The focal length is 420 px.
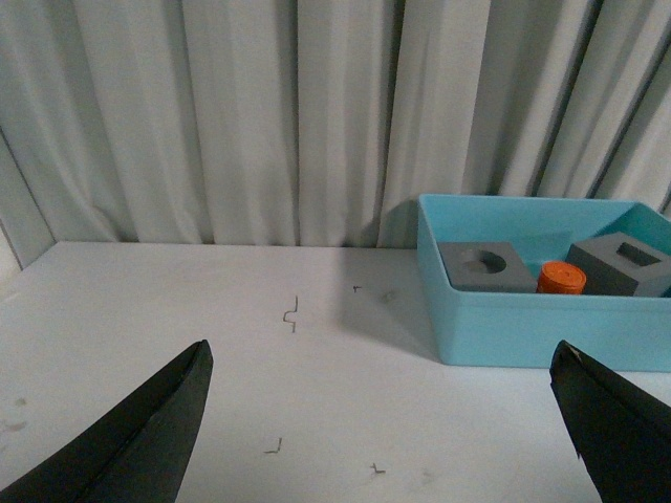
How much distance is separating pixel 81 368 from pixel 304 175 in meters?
0.353

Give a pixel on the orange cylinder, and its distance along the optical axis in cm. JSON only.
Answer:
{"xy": [563, 277], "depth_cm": 45.0}

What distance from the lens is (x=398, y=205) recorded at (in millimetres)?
607

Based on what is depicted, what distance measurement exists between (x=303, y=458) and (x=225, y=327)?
0.197 metres

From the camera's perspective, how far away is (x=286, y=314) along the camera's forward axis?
20.35 inches

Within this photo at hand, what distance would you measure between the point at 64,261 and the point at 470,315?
0.570m

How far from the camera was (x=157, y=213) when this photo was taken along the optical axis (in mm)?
618

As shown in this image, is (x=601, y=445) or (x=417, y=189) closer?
(x=601, y=445)

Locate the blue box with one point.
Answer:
(524,324)

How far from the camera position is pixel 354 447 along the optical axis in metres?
0.364

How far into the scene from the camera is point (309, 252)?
0.643 m

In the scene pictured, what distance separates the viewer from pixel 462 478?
1.120 ft

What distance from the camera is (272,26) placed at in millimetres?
478

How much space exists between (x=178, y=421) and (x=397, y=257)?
566 mm

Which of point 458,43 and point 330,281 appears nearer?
point 458,43

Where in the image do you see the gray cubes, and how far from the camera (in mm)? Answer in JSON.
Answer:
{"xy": [483, 266], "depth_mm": 489}

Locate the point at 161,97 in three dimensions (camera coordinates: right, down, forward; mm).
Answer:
(-218, -201, 523)

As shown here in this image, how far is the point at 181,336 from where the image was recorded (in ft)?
1.587

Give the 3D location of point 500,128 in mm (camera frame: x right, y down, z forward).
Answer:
(221, -173, 556)

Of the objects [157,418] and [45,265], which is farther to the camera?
[45,265]
